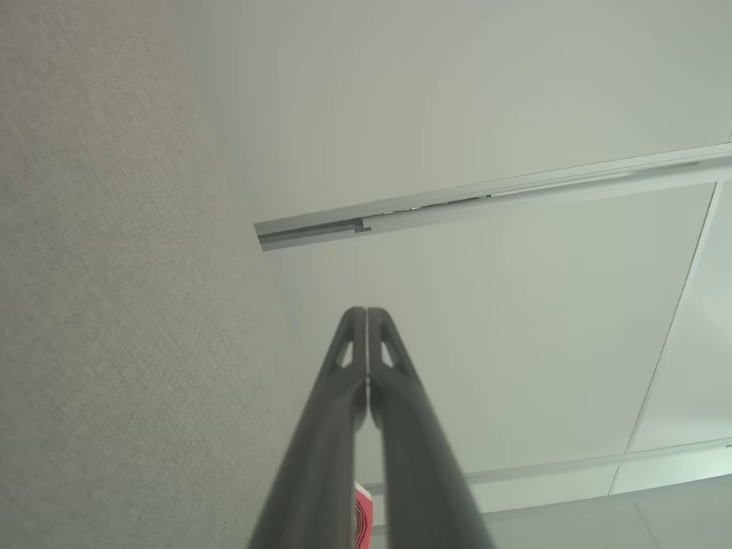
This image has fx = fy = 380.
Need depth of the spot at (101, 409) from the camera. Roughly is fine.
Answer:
Roughly 18 cm from the viewpoint.
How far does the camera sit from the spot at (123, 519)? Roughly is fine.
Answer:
The depth is 19 cm.
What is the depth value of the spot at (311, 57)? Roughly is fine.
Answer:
Around 47 cm.
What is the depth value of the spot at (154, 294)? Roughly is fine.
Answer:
It's about 23 cm away.
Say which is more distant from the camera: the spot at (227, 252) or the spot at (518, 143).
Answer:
The spot at (518, 143) is farther.
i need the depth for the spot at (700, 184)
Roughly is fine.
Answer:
I'd estimate 54 cm.
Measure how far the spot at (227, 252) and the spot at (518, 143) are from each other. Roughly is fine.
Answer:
Around 41 cm.
